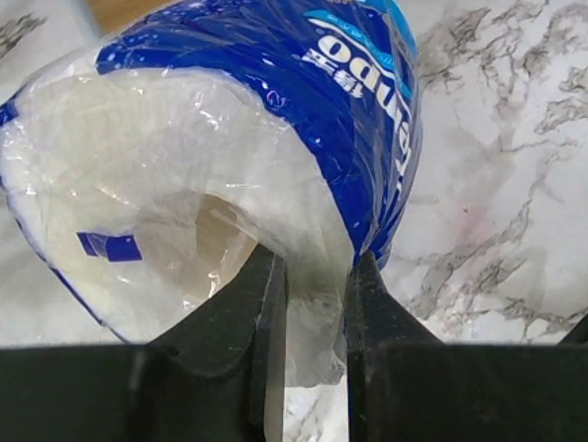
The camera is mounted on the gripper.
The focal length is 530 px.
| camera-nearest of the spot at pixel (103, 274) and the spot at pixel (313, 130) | the spot at pixel (313, 130) |
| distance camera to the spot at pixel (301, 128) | 4.3 inches |
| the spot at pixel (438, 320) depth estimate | 13.2 inches |
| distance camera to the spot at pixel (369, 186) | 4.7 inches |
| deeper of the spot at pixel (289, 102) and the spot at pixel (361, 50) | the spot at pixel (361, 50) |
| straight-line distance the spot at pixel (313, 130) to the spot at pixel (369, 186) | 0.8 inches |
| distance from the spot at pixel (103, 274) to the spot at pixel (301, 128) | 2.9 inches |
